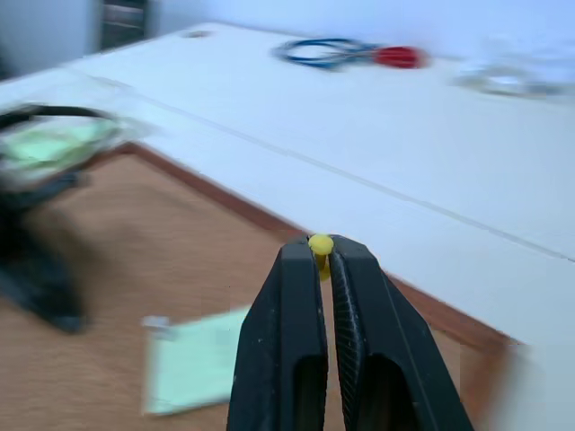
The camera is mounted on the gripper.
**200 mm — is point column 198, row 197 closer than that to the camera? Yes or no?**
no

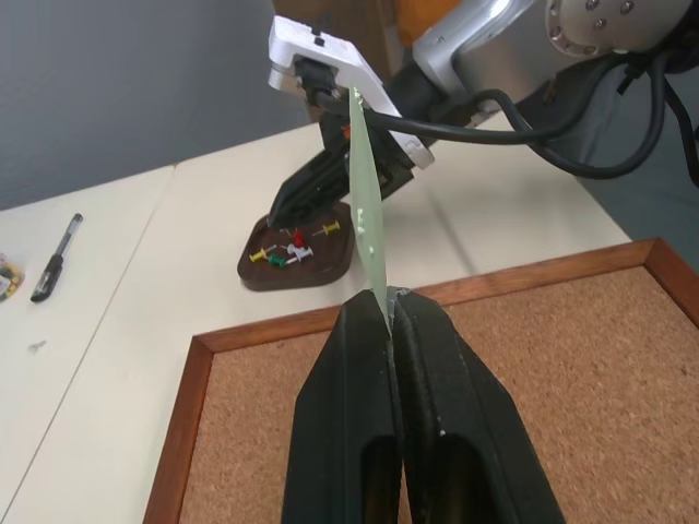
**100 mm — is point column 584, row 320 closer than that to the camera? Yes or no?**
no

